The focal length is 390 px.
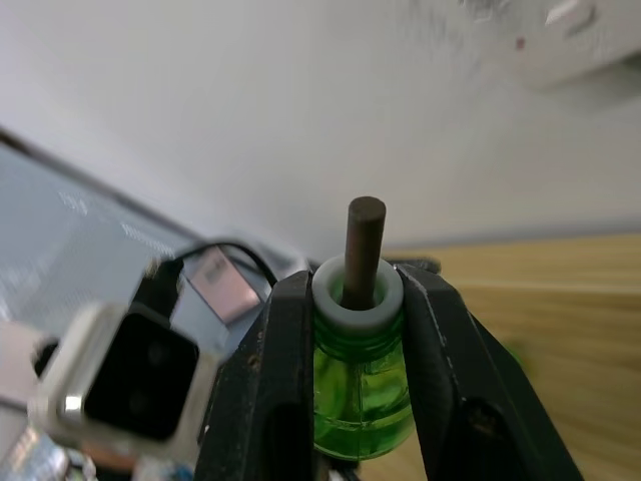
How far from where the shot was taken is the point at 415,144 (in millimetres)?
364

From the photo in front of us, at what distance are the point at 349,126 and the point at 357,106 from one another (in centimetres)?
3.6

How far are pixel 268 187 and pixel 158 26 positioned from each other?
30.4 centimetres

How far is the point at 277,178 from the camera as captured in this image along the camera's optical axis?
1.923ft

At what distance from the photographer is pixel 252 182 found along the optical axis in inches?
25.66

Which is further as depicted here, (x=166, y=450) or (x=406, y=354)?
(x=166, y=450)

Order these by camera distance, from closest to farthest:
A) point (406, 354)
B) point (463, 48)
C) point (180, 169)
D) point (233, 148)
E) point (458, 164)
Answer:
point (406, 354) → point (463, 48) → point (458, 164) → point (233, 148) → point (180, 169)

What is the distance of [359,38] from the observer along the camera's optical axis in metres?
0.276

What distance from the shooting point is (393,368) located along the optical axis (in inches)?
3.57

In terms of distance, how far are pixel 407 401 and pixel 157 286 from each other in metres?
0.126

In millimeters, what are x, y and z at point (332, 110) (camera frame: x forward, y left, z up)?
(371, -9, 124)

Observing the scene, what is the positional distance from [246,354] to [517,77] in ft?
0.839

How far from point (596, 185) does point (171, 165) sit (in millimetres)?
696

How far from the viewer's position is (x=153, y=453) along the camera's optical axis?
0.139m

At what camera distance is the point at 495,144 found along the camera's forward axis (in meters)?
0.315

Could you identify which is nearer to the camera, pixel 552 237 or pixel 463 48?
pixel 463 48

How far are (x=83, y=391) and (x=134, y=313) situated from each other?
3.2 centimetres

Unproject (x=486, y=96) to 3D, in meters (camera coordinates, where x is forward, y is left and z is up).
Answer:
(0.272, -0.115, 0.101)

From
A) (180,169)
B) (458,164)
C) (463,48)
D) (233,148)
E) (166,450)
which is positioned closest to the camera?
(166,450)

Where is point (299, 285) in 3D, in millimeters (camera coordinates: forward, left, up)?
(88, 5, -10)

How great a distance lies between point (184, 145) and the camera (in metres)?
0.631

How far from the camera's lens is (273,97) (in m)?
0.393

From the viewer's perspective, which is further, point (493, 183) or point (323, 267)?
point (493, 183)
